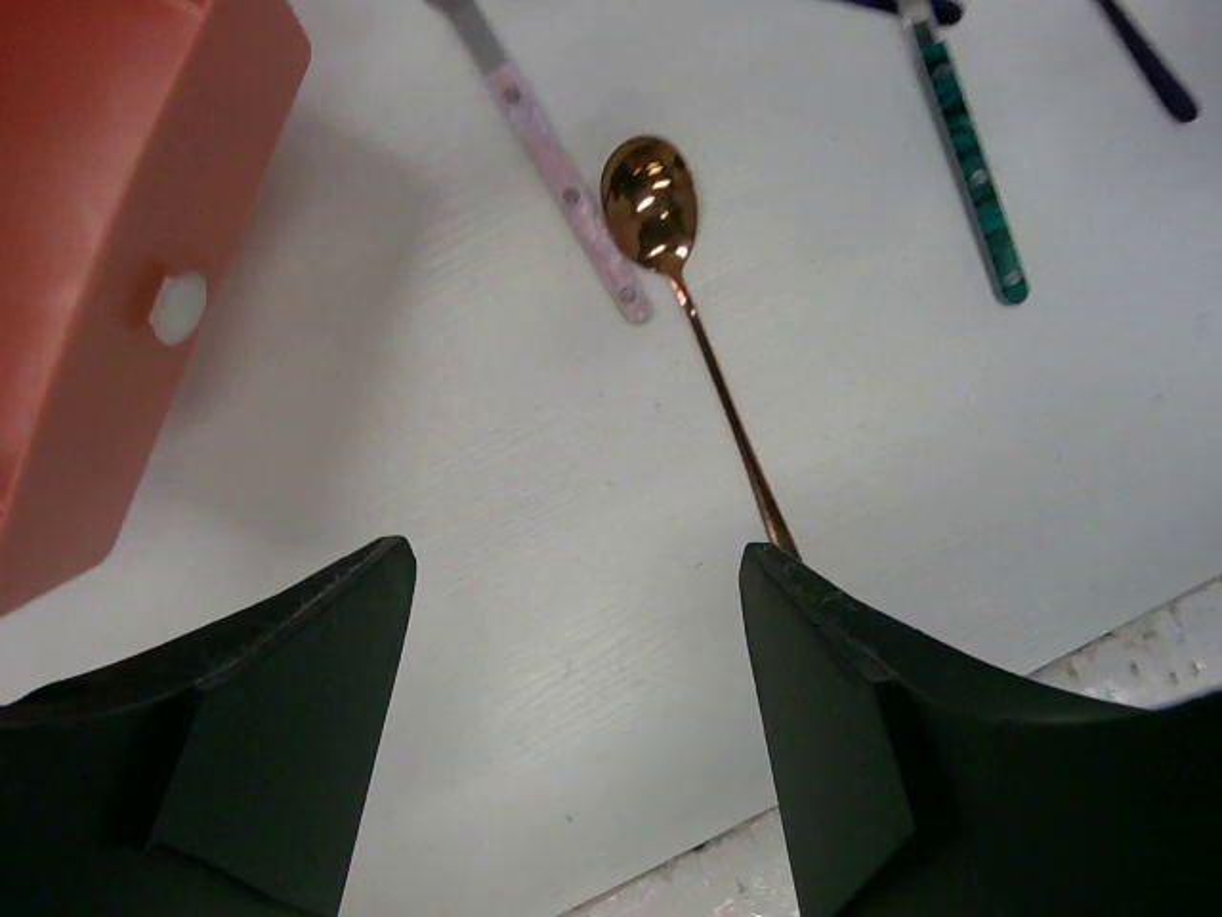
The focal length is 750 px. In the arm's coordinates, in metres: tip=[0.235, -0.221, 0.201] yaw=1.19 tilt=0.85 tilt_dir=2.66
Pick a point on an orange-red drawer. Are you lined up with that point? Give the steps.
Orange-red drawer: pixel (96, 191)
Where the gripper would land, going straight down: (547, 492)
Gap right in the image ≈ -0.111 m
Gap up in the image ≈ 0.081 m
Image right, in the arm's axes = (cos(yaw), sin(yaw)) = (cos(1.19), sin(1.19)) = (0.372, 0.928)
Image up, in the arm's axes = (-sin(yaw), cos(yaw)) = (-0.928, 0.372)
Move = gap right * image right + gap up * image up = -0.111 * (0.372, 0.928) + 0.081 * (-0.928, 0.372) = (-0.116, -0.073) m
New position = tip + move = (0.235, -0.221) + (-0.116, -0.073) = (0.119, -0.294) m
Distance to move = sqrt((-0.116)^2 + (-0.073)^2) = 0.137 m
Lined up (within 0.02 m)? 0.137 >= 0.02, so no
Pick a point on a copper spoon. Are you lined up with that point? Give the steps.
Copper spoon: pixel (650, 191)
Where the gripper would land, going straight down: (547, 492)
Gap right in the image ≈ 0.040 m
Gap up in the image ≈ 0.119 m
Image right, in the arm's axes = (cos(yaw), sin(yaw)) = (cos(1.19), sin(1.19)) = (0.372, 0.928)
Image up, in the arm's axes = (-sin(yaw), cos(yaw)) = (-0.928, 0.372)
Move = gap right * image right + gap up * image up = 0.040 * (0.372, 0.928) + 0.119 * (-0.928, 0.372) = (-0.096, 0.081) m
New position = tip + move = (0.235, -0.221) + (-0.096, 0.081) = (0.139, -0.140) m
Distance to move = sqrt((-0.096)^2 + 0.081^2) = 0.126 m
Lined up (within 0.02 m)? 0.126 >= 0.02, so no
